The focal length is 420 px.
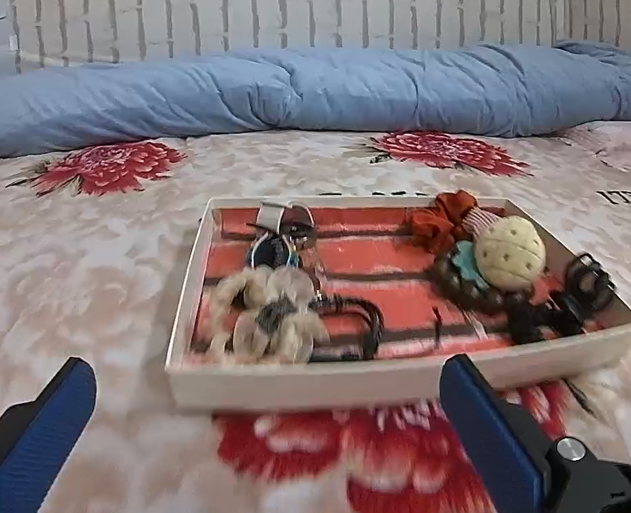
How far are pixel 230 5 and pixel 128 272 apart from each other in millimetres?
982

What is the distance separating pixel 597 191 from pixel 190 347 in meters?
0.660

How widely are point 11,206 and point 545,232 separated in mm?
656

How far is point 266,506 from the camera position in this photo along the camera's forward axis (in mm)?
175

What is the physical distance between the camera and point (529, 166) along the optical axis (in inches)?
26.02

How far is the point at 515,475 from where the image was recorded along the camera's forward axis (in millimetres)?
71

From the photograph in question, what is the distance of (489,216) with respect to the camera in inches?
14.20

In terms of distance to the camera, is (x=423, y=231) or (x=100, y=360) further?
(x=423, y=231)

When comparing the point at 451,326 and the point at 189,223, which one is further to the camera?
the point at 189,223

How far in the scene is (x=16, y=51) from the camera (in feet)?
3.029

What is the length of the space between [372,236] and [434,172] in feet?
0.721

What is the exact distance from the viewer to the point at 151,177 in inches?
22.79

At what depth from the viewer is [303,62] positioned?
0.815 m

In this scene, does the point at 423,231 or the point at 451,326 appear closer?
the point at 451,326

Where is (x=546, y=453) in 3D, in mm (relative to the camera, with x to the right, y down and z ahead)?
(48, 40, 70)

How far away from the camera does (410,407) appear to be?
0.772ft

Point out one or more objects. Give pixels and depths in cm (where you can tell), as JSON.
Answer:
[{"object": "red scrunchie", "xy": [443, 215], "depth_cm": 40.5}, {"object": "cream ball ornament", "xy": [511, 251], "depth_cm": 29.7}, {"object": "rolled blue quilt", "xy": [266, 96], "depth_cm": 74.8}, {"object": "brown bead bracelet", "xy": [463, 290]}, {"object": "shallow white tray", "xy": [375, 385], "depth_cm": 21.9}]

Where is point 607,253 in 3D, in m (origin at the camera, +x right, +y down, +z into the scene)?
(0.336, -0.001, 0.397)
